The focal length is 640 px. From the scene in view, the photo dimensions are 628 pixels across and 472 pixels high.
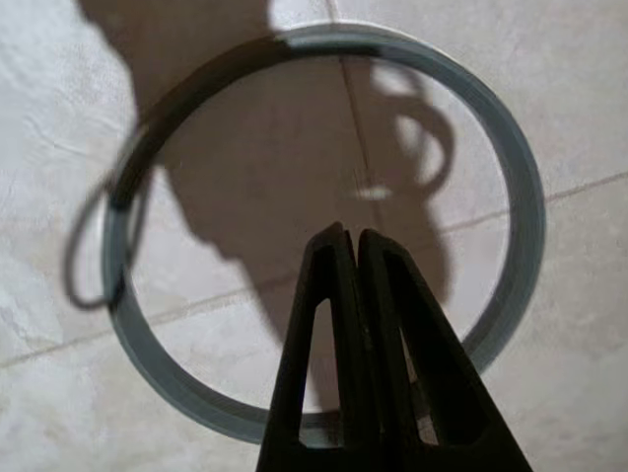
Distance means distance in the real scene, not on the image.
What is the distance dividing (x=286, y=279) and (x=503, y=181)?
0.142 m

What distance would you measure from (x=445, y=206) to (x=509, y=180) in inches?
1.62

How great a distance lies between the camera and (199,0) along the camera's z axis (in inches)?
12.58

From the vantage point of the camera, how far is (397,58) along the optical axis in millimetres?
341

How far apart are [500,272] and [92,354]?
25.8 cm

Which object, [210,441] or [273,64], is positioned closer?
[273,64]

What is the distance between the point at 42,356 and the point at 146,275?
8.3cm

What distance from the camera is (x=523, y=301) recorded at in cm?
40.3

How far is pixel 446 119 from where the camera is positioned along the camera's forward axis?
0.362 m

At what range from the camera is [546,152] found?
0.381 metres

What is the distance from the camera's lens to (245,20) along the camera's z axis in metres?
0.327

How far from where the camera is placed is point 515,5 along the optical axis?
347 mm

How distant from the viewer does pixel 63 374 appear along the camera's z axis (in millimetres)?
383

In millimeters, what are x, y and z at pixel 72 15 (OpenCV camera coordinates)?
(-116, -105, 310)

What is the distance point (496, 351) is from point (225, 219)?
0.633 ft

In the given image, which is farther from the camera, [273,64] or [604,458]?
[604,458]

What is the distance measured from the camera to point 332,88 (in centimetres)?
34.4

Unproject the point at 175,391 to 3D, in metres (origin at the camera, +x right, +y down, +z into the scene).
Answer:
(-0.085, 0.095, 0.385)

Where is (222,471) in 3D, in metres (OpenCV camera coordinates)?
(-0.065, 0.164, 0.435)

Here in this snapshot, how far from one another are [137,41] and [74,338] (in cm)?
17.5

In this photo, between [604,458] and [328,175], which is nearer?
[328,175]
